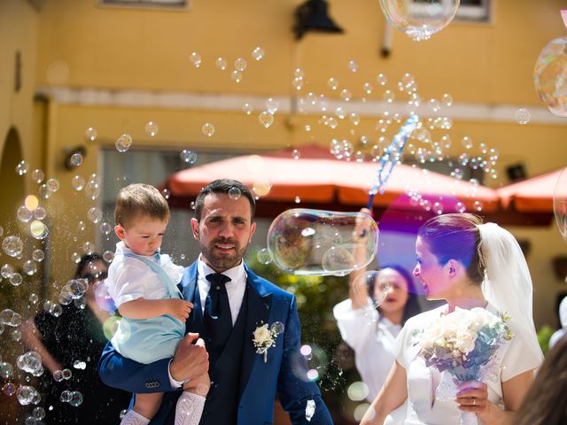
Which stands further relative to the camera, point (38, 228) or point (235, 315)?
point (38, 228)

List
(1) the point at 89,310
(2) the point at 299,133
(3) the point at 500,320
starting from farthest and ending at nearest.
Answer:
(2) the point at 299,133
(1) the point at 89,310
(3) the point at 500,320

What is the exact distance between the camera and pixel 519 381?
122 inches

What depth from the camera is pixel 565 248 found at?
924 centimetres

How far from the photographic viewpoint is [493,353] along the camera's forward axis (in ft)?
9.96

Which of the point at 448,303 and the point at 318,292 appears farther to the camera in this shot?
the point at 318,292

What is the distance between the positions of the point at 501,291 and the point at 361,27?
6.48 meters

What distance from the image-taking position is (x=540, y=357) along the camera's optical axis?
3156 millimetres

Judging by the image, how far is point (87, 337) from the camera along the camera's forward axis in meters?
3.63

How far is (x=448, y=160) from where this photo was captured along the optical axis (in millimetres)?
9414

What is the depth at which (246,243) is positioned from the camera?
331 centimetres

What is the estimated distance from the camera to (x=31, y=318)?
3691mm

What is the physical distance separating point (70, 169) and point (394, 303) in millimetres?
5063

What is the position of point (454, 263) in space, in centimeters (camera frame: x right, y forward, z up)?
(65, 333, -19)

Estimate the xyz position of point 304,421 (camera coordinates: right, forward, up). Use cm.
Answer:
(8, 327, -78)

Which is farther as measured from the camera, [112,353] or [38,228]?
[38,228]

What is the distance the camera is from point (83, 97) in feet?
30.0

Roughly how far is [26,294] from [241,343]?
1198mm

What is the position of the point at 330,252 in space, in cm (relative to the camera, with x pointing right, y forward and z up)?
(21, 403, -18)

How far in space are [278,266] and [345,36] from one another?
19.2ft

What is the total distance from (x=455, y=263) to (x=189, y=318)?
1.02 meters

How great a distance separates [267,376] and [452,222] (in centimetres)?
92

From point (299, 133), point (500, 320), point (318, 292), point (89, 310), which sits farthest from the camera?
point (299, 133)
